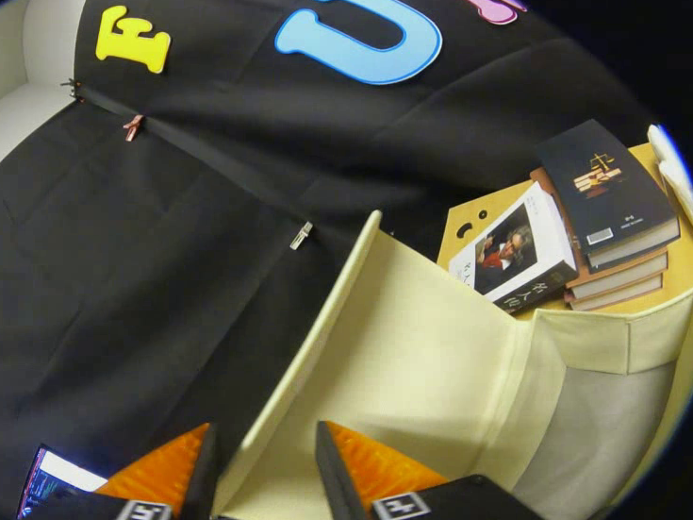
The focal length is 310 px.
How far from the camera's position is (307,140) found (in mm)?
779

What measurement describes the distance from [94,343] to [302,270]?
0.669 m

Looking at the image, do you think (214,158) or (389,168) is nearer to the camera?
(389,168)

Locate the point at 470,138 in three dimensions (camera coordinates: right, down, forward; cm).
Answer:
(29.8, -32.0, 61.9)

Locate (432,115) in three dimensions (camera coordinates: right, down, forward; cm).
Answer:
(21.3, -37.1, 60.9)

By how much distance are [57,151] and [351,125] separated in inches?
39.48

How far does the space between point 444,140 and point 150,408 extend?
1.052 m

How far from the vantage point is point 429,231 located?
912mm

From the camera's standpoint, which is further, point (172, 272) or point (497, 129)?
point (172, 272)

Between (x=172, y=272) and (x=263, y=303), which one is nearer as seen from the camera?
(x=172, y=272)

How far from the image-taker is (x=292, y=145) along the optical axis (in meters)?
0.811

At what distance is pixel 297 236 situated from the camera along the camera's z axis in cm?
100.1

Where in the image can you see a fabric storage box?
(608, 420)

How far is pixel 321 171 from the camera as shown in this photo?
2.851 feet

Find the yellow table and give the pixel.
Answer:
(688, 264)

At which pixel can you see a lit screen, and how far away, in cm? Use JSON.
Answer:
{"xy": [42, 481], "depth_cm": 21.5}

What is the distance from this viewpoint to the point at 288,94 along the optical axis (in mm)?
665

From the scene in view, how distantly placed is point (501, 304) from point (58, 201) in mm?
1157

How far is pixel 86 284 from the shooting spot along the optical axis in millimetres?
618

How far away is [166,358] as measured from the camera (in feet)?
2.192
